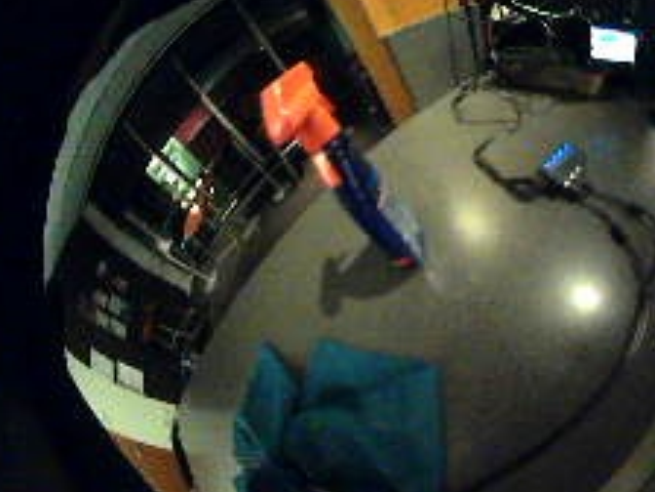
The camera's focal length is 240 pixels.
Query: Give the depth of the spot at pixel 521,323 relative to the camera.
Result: 16.6 centimeters
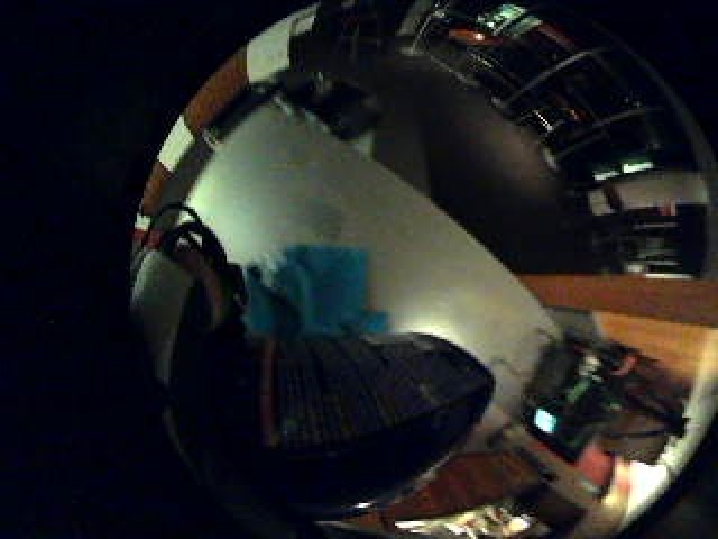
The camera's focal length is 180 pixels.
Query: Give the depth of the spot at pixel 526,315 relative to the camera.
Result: 50.0 centimeters
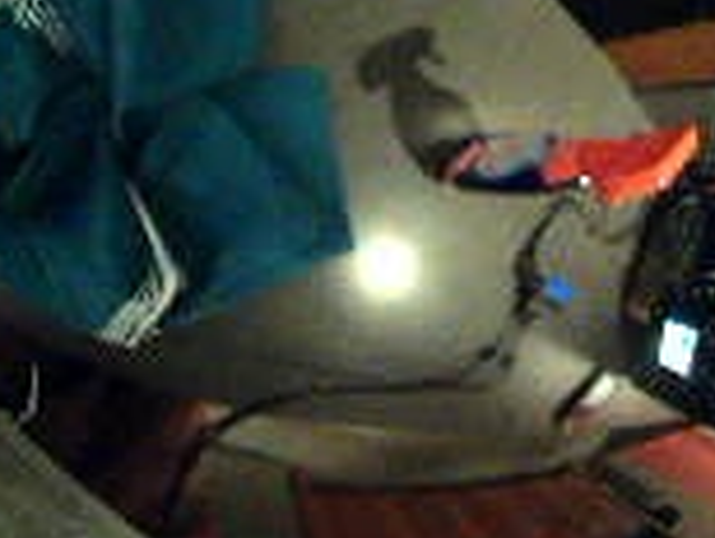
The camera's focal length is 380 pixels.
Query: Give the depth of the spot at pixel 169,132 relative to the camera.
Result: 26.8 centimeters
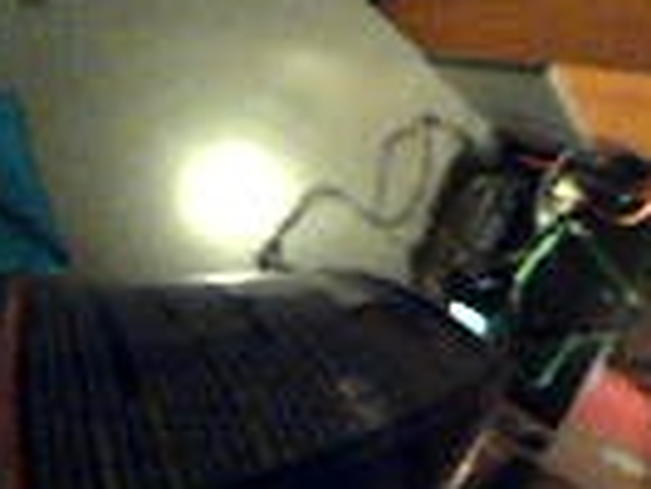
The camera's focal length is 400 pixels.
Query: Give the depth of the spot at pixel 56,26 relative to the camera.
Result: 27.6 centimeters
